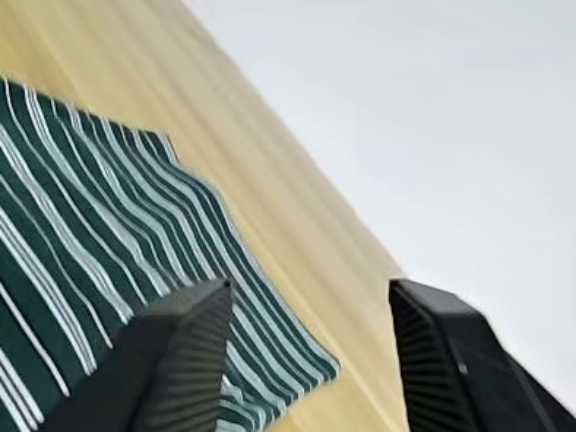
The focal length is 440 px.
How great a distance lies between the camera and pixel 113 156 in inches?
13.26

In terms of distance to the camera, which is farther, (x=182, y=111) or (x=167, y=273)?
(x=182, y=111)

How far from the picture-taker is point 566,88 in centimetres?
63.3

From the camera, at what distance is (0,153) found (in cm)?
24.8

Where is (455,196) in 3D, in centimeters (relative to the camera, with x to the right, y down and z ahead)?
(24.7, -2.8, 67.7)

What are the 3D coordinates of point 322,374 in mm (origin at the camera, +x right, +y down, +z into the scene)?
(28, 127, 347)

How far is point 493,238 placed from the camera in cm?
65.9

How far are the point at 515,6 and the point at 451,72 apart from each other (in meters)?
0.111

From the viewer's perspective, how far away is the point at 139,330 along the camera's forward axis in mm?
69

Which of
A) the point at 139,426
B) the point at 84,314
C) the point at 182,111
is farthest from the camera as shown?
the point at 182,111

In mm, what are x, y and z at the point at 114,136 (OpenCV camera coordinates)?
(-139, -64, 357)

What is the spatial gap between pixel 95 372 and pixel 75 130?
0.980 ft

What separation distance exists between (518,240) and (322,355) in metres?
0.419

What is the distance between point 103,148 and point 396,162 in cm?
47.9

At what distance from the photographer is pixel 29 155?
0.266m

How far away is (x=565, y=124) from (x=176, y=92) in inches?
20.26

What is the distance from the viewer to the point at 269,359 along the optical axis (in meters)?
0.308

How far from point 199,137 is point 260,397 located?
30.2 centimetres

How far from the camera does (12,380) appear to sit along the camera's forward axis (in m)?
0.156

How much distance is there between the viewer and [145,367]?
6.2 cm

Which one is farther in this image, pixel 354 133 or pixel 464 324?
pixel 354 133

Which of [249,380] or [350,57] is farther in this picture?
[350,57]

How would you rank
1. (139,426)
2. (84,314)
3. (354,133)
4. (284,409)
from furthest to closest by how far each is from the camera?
1. (354,133)
2. (284,409)
3. (84,314)
4. (139,426)
